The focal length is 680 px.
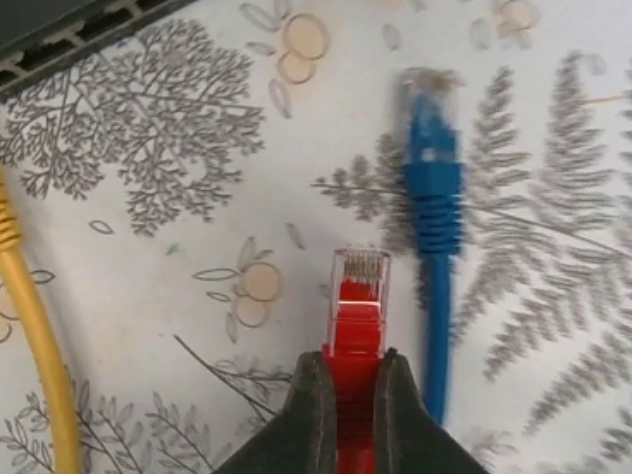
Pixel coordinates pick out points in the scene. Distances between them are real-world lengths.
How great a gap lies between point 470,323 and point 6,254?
109 millimetres

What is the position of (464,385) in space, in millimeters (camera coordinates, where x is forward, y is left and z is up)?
(168, -38, -38)

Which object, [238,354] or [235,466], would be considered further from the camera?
[238,354]

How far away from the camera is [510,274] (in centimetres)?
16.7

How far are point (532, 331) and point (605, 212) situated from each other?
1.38 inches

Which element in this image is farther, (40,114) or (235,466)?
(40,114)

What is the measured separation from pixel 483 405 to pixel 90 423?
0.099m

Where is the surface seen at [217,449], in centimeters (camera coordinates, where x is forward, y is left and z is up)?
(17.0, 2.5, -5.4)

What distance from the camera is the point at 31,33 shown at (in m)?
0.143

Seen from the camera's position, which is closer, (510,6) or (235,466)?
(235,466)

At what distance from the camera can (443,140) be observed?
0.519ft

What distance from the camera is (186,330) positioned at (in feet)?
0.554

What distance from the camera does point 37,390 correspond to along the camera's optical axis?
17.0 centimetres

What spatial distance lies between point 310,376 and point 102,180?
76mm

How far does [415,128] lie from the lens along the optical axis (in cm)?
16.2

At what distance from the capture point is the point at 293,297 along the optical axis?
168mm

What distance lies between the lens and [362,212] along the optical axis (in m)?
0.167

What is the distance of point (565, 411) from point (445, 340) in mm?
39

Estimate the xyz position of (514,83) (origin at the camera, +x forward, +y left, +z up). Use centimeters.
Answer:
(16.6, -4.9, 3.7)

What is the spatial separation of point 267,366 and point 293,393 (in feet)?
0.184

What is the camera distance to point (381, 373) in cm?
12.8
